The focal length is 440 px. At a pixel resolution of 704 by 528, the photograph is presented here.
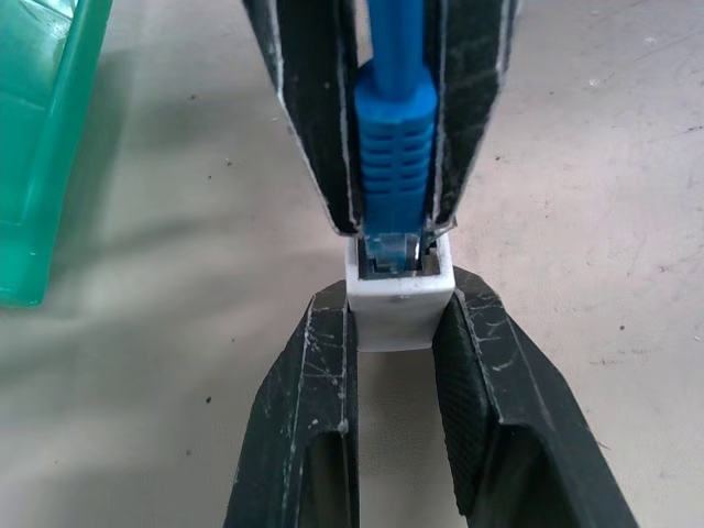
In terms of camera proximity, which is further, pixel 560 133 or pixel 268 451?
pixel 560 133

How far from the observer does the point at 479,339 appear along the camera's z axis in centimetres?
6.8

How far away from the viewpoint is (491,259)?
0.351ft

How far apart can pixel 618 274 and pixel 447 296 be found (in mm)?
54

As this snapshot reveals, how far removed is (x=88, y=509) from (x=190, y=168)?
0.297 ft

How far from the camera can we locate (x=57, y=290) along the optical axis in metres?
0.117

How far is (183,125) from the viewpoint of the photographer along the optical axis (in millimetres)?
138

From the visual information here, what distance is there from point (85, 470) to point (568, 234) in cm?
12.7

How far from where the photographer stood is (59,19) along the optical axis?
12.3cm

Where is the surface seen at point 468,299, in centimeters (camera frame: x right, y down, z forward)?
(2.1, 0.6, 7.8)

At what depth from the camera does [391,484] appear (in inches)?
3.29

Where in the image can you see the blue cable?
(391, 132)

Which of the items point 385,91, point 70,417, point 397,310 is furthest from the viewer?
point 70,417

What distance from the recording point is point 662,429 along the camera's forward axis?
88 millimetres

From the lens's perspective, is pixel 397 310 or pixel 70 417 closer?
pixel 397 310

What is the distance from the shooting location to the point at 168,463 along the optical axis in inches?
3.75

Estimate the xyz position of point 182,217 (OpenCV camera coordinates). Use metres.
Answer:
(-0.048, -0.014, 0.123)

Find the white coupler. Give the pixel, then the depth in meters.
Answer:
(398,295), 0.075 meters

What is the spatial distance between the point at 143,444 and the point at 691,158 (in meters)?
0.153
